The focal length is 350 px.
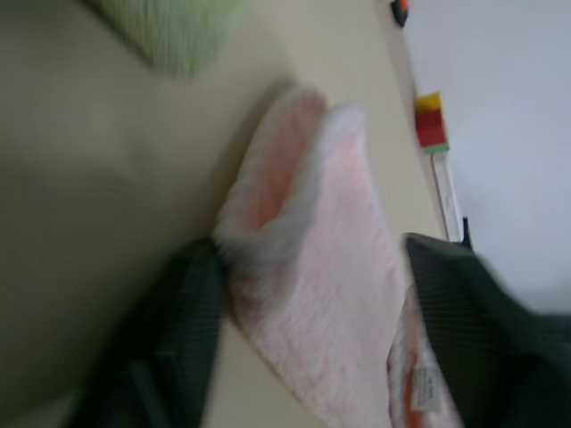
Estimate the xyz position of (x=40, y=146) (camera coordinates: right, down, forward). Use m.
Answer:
(-0.043, -0.012, 0.060)

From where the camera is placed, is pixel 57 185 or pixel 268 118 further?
pixel 268 118

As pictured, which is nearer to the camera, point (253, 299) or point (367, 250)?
point (253, 299)

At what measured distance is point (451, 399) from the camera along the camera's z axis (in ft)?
0.254

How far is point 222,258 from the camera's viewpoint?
0.286 ft

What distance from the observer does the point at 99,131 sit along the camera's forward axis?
2.73 inches

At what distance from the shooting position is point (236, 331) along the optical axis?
88mm

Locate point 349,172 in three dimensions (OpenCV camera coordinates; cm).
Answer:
(3.2, -2.2, 17.4)

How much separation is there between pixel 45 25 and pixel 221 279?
0.062 metres

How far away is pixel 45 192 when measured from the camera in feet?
0.201

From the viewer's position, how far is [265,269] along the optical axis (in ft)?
0.294

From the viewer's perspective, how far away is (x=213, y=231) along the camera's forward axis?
90 millimetres

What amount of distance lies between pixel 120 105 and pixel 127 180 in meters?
0.016

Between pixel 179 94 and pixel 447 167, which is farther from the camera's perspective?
pixel 447 167

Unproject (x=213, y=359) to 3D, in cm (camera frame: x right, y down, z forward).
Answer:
(-1.6, 3.2, 7.8)

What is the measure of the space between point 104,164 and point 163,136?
0.054 ft

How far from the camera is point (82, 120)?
6.6cm

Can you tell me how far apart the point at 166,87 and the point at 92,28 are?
1.9cm

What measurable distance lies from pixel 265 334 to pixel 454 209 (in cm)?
70.0

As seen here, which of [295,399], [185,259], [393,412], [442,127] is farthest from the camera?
[442,127]

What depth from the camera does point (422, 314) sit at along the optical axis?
8.9 centimetres

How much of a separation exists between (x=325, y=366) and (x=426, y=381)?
0.105 metres

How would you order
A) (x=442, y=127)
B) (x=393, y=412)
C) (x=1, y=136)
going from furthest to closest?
(x=442, y=127)
(x=393, y=412)
(x=1, y=136)
